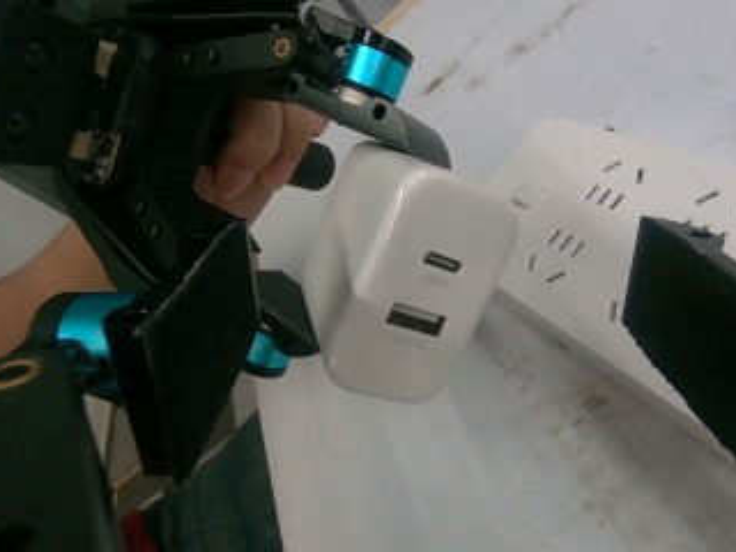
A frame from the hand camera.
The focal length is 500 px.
From the camera's viewpoint, is the spot at (661, 104) closer in than the spot at (725, 297)? Reply YES or NO.
NO
Estimate the extra distance from the camera to the spot at (141, 81) compared with the spot at (422, 254). Use centimeters. A rough figure will do. Just the number.
5
How far is the spot at (695, 454) from the spot at (141, 81) (centimeters)? A rough figure will do. Just the number.
21
need distance the spot at (661, 104) to the spot at (725, 297)
Use centimeters. A rough figure will do. Just the number.
21
distance camera the spot at (146, 102)
Use centimeters. A rough figure will do. Just the number.
16
In this picture, how far from the camera is the spot at (226, 60) (centimeters)? A rough figure will do. Just the number.
14
what is distance of the spot at (695, 454) to the camera
Use centimeters. A rough figure will do. Just the number.
16
how far is it the spot at (146, 102) to the spot at (422, 254)
Use centimeters. A rough figure will do. Just the number.
11
